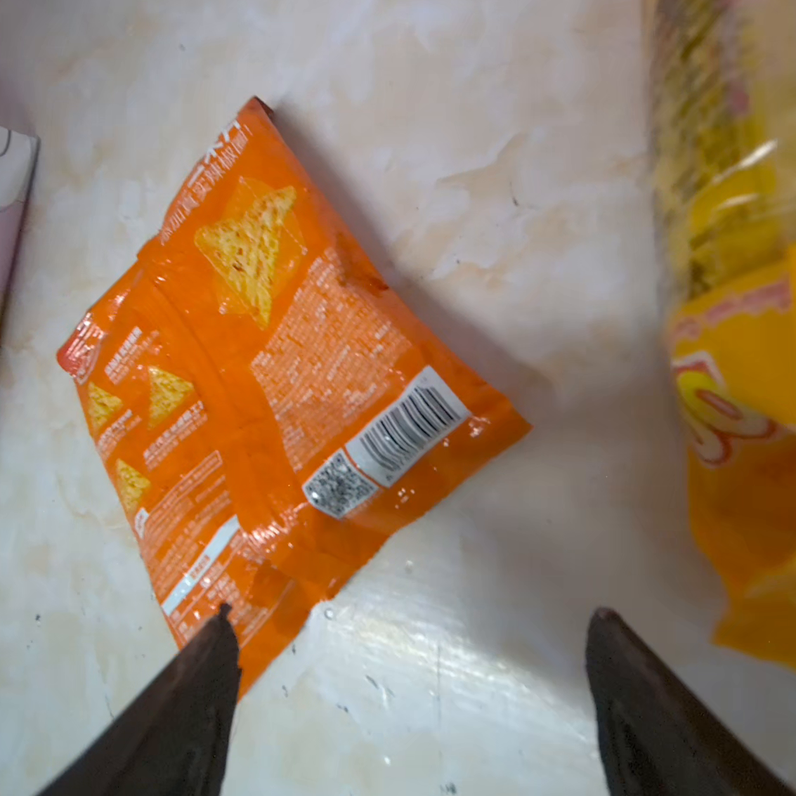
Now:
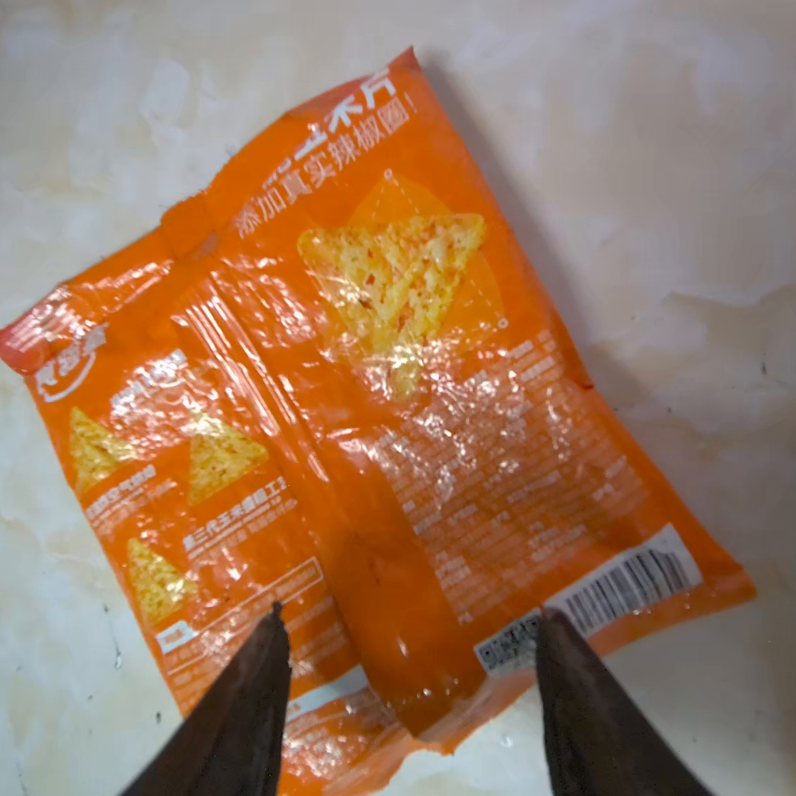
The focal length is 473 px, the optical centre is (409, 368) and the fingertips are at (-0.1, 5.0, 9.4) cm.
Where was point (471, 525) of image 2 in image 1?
[309, 404]
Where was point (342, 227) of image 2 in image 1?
[218, 221]
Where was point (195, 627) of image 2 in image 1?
[148, 510]
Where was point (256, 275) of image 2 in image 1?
[174, 267]
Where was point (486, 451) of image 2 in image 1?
[310, 346]
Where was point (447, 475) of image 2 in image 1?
[294, 373]
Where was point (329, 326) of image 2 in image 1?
[219, 289]
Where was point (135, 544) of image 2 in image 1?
[120, 462]
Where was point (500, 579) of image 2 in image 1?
[321, 435]
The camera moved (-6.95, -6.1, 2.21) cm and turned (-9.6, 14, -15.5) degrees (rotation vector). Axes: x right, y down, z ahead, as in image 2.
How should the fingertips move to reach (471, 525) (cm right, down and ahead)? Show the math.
In image 1: (309, 404)
Lens distortion: small
Corrected for the turn = (309, 404) rotated by (9.6, -14, 15.5) degrees = (183, 277)
Shift in x = 183 - 471 = -288 px
Pixels from centre = 183 - 409 = -226 px
Depth = (focal length * move right - pixels from centre * move ahead) / shift = (473 * (-6.95) - (-226) * 2.21) / (-288) = (-3287.35 - (-499.46)) / (-288) = -2787.89 / (-288) = 9.7 cm
Right of the camera ~ 1.3 cm
Down from the camera ~ 3.0 cm
Offset = (right, down, depth) - fingertips = (1.3, 3.0, 9.7) - (-0.1, 5.0, 9.4) = (1.4, -2.0, 0.3) cm
Would closing now pinch that exact spot? maybe
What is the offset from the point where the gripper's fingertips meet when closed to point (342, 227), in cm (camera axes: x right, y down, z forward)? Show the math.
In image 1: (218, 221)
Lens distortion: small
Corrected for the turn = (218, 221) rotated by (9.6, -14, 15.5) degrees = (115, 24)
Shift in x = 115 - 342 = -227 px
Pixels from centre = 115 - 409 = -294 px
Depth = (focal length * move right - pixels from centre * move ahead) / shift = (473 * (-6.95) - (-294) * 2.21) / (-227) = (-3287.35 - (-649.74)) / (-227) = -2637.61 / (-227) = 11.6 cm
Right of the camera ~ -1.6 cm
Down from the camera ~ -3.2 cm
Offset = (right, down, depth) - fingertips = (-1.6, -3.2, 11.6) - (-0.1, 5.0, 9.4) = (-1.5, -8.2, 2.2) cm
Would closing now pinch that exact spot? no
